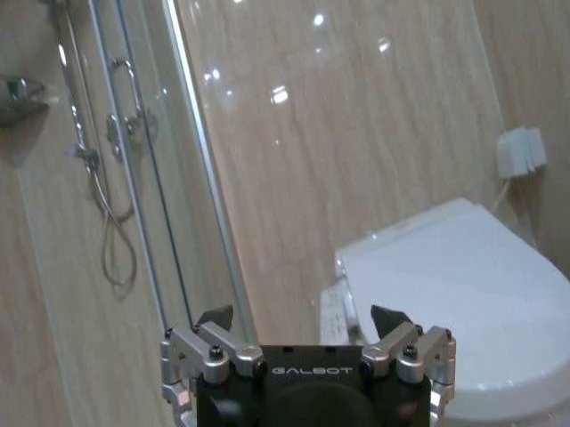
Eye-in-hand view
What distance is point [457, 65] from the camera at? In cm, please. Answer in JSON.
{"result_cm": 103.0}
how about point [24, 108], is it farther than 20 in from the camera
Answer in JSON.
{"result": true}
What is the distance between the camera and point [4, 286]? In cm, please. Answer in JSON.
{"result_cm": 109.4}
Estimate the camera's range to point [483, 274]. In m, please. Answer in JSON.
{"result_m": 0.540}
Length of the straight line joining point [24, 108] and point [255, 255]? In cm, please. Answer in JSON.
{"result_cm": 106.9}
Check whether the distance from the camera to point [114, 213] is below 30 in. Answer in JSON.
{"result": false}
